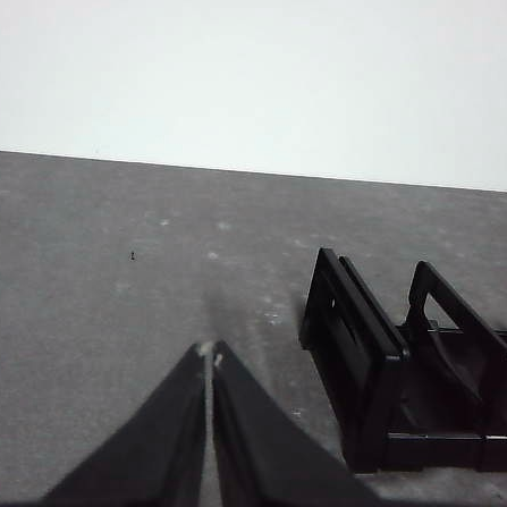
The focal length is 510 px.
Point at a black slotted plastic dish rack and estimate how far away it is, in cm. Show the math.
Location: (423, 394)
Endpoints: (431, 265), (431, 465)
Apparent size = 465 - 265 = 200 px
True size ≈ 12.3 cm
Distance = focal length · true size / apparent size = 510 · 12.3 / 200 = 31.4 cm
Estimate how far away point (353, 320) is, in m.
0.294
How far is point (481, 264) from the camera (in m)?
0.540
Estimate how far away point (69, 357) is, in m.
0.342
